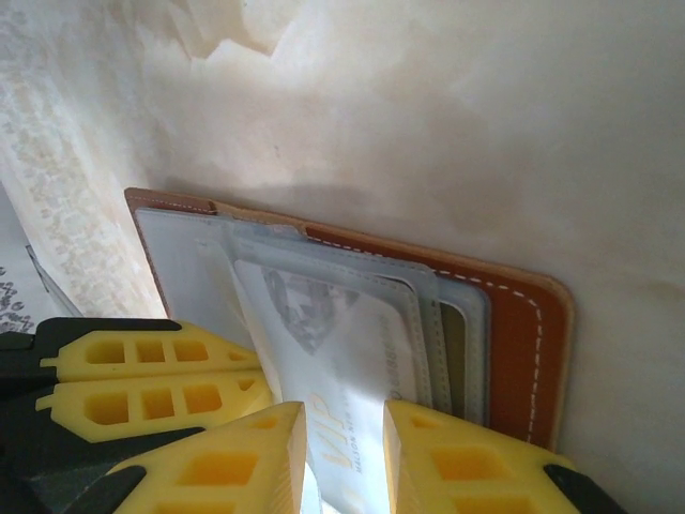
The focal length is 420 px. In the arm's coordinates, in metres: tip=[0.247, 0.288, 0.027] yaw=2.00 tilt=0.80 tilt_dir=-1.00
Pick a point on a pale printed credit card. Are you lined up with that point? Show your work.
Pale printed credit card: at (336, 358)
Spot straight below the gripper: (369, 400)
Error right in the image ≈ -0.010 m
Error up in the image ≈ 0.007 m
Image right, in the arm's axes = (cos(yaw), sin(yaw)) = (cos(2.00), sin(2.00)) = (-0.416, 0.909)
Image up, in the arm's axes = (-sin(yaw), cos(yaw)) = (-0.909, -0.416)
Move = error right · image right + error up · image up = -0.010 · (-0.416, 0.909) + 0.007 · (-0.909, -0.416) = (-0.002, -0.012) m
Goal = tip + move = (0.247, 0.288) + (-0.002, -0.012) = (0.245, 0.276) m
Length of the move = √((-0.002)² + (-0.012)²) = 0.012 m
Lined up (within 0.02 m)? 0.012 < 0.02, so yes
